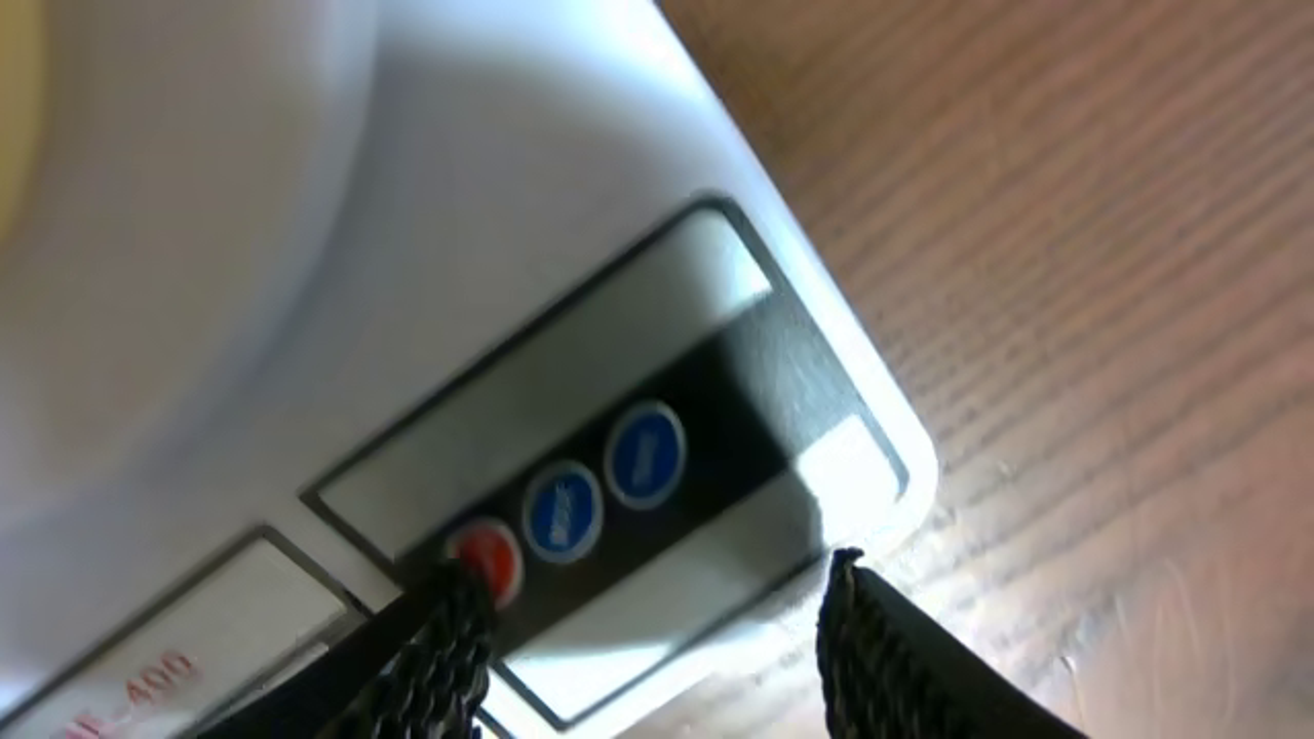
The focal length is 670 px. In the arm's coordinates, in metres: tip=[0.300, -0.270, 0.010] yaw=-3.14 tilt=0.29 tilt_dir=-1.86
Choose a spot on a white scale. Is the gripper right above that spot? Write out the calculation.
White scale: pixel (245, 308)
Going straight down, the gripper lands at: (654, 595)
Error right in the picture ≈ -0.045 m
Error up in the picture ≈ 0.043 m
Picture right, in the arm's axes = (cos(yaw), sin(yaw)) = (cos(-3.14), sin(-3.14)) = (-1.000, -0.002)
Picture up, in the arm's axes = (-sin(yaw), cos(yaw)) = (0.002, -1.000)
Move = error right · picture right + error up · picture up = -0.045 · (-1.000, -0.002) + 0.043 · (0.002, -1.000) = (0.045, -0.043) m
Target = tip + move = (0.300, -0.270) + (0.045, -0.043) = (0.345, -0.313) m
Distance to move = √(0.045² + (-0.043)²) = 0.062 m
Lined up (within 0.02 m)? 0.062 ≥ 0.02, so no
